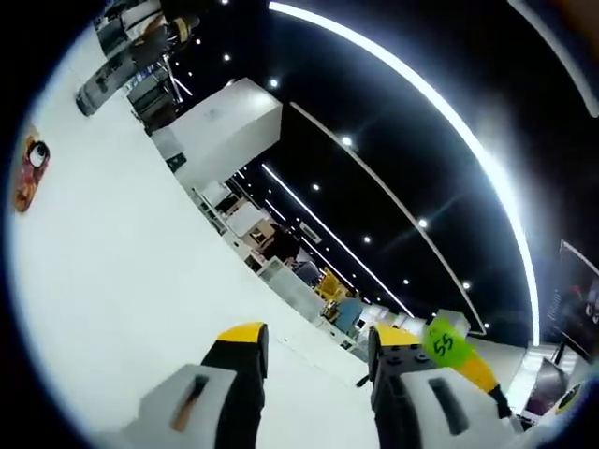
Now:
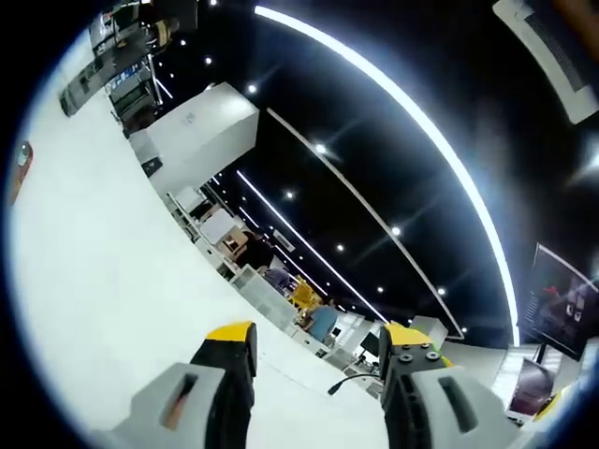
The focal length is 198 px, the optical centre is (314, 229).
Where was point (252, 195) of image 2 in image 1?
[278, 188]
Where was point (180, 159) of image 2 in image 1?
[204, 154]
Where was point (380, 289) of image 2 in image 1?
[406, 281]
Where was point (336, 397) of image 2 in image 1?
[362, 389]
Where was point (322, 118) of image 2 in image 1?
[346, 109]
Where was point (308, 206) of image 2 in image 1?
[334, 198]
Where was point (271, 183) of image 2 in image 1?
[297, 176]
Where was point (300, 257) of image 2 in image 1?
[327, 249]
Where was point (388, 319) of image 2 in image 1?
[413, 312]
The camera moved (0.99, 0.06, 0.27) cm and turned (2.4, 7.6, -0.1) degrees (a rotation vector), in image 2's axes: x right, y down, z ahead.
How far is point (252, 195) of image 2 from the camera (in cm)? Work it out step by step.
Match in image 1: (278, 188)
Lens distortion: small
Without the rotation = (278, 188) rotated by (-2.4, -7.6, 0.1) degrees = (250, 195)
Shift in x = 250 - 252 = -2 px, too small to triangulate
Estimated depth ~ 566.6 cm
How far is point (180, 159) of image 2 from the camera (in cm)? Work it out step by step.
Match in image 1: (204, 154)
Lens distortion: too large to triangulate
Estimated depth ~ 197.8 cm
